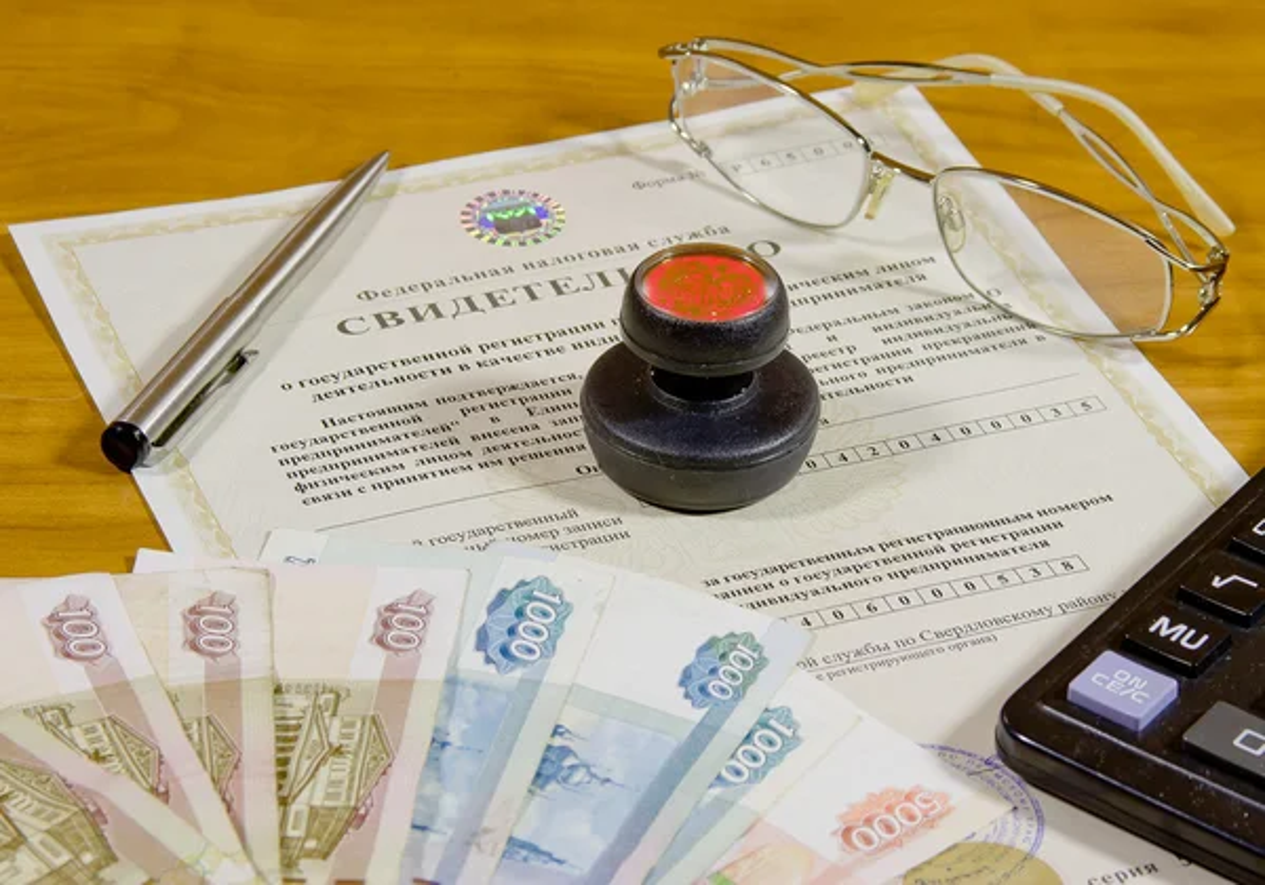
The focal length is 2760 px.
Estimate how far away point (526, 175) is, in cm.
62.0
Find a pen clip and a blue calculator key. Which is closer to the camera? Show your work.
Pen clip: pixel (201, 401), depth ≈ 55.0 cm
Blue calculator key: pixel (1122, 692), depth ≈ 47.7 cm
Depths: 47.7 < 55.0
Closer: blue calculator key
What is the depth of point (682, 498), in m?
0.524
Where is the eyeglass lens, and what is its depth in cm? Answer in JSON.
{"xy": [772, 142], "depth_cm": 63.4}
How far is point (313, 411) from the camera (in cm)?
55.3
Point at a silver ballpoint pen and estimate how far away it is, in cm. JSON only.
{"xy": [228, 333], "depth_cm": 55.6}
